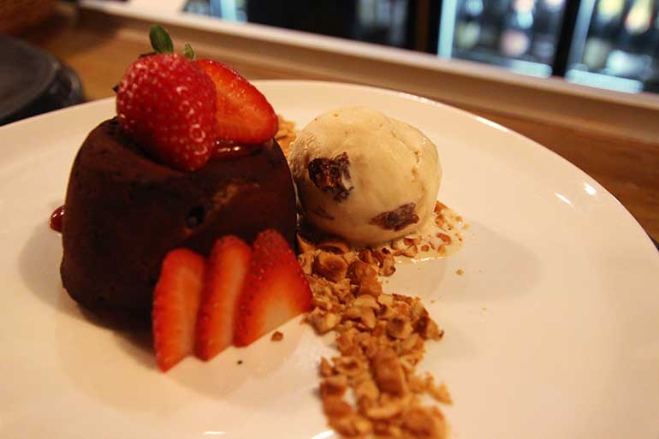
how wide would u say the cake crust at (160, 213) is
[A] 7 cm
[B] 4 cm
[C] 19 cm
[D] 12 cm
[A] 7 cm
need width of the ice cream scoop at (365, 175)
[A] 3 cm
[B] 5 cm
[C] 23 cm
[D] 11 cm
[B] 5 cm
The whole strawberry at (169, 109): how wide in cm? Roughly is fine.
3 cm
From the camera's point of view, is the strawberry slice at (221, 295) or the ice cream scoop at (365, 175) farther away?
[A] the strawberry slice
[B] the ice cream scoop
[B] the ice cream scoop
